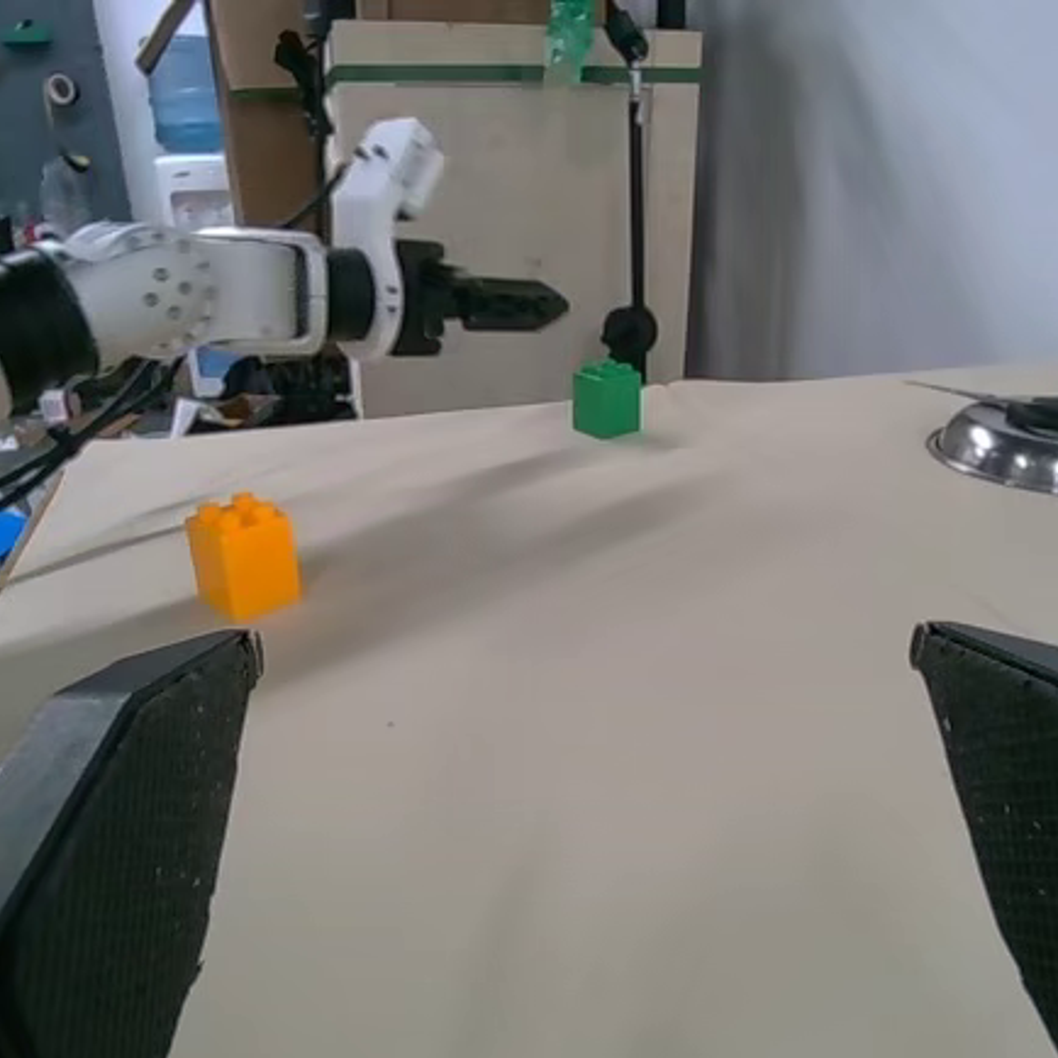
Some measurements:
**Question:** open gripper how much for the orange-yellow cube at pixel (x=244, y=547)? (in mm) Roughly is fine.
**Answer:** 41 mm

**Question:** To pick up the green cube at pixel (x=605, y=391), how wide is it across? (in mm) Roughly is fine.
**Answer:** 42 mm

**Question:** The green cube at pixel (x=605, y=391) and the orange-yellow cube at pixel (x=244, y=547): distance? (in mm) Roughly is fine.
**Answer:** 287 mm

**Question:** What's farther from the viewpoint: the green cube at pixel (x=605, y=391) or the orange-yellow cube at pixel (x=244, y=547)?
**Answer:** The green cube

